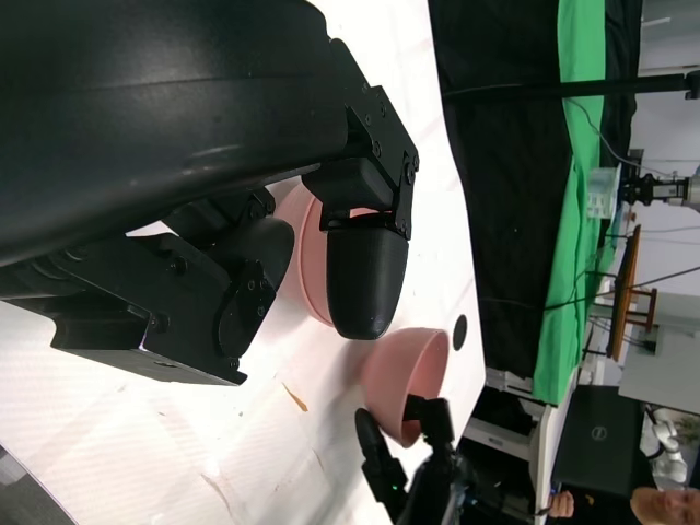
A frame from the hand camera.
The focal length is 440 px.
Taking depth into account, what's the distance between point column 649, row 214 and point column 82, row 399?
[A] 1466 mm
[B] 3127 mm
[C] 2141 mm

[C] 2141 mm

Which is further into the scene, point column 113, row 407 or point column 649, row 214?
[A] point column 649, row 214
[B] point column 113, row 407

[A] point column 649, row 214

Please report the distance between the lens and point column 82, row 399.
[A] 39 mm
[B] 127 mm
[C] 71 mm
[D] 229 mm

[D] 229 mm

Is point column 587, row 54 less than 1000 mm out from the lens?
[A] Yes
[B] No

[A] Yes

